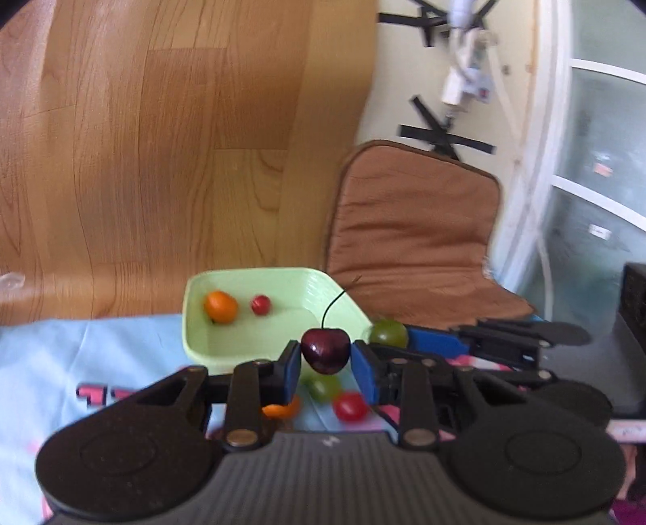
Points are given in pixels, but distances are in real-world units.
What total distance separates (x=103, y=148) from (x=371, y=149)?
338mm

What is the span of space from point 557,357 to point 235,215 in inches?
14.20

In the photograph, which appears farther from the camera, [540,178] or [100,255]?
[540,178]

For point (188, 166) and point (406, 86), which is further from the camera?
point (406, 86)

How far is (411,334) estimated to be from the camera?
0.189 metres

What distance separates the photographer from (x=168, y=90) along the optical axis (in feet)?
0.778

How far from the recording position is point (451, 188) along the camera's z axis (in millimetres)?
452

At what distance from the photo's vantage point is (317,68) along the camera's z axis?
28.1 centimetres

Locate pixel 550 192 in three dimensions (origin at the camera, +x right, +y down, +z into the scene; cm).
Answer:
(45.1, -17.5, 48.1)

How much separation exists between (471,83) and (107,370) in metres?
0.556

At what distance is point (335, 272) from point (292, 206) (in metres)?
0.115

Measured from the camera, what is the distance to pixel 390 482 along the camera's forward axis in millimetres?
46

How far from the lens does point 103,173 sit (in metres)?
0.254

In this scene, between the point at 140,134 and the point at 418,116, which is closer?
the point at 140,134

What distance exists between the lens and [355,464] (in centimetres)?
5.2

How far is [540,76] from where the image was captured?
410 millimetres

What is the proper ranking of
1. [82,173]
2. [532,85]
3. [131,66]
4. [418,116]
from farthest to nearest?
[532,85] → [418,116] → [82,173] → [131,66]

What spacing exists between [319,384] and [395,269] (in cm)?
27.8

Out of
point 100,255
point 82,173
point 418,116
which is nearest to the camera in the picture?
point 82,173

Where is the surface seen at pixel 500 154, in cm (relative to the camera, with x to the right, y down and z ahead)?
(33.4, -24.4, 49.0)

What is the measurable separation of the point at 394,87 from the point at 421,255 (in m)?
0.274

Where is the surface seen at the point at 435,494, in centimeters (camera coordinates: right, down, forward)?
(1.9, 4.0, 4.2)

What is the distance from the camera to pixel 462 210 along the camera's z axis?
48.4 centimetres
